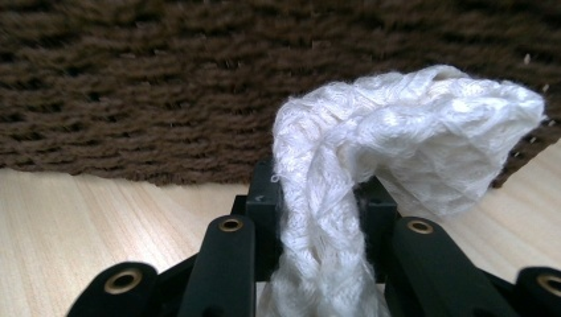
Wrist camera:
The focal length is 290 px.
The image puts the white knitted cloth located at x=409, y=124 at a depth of seven centimetres.
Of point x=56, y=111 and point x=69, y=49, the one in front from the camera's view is point x=69, y=49.
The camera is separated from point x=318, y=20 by eight centimetres.
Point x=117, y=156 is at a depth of fourteen centimetres.
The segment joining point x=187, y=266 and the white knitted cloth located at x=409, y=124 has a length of six centimetres.
